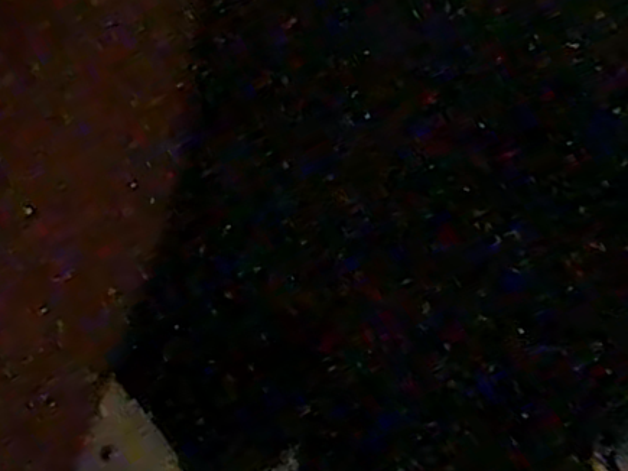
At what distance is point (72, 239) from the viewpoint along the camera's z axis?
0.476 metres

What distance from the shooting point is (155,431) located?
478mm

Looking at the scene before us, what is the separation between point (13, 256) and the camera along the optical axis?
0.464 metres

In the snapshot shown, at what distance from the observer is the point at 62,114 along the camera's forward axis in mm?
491
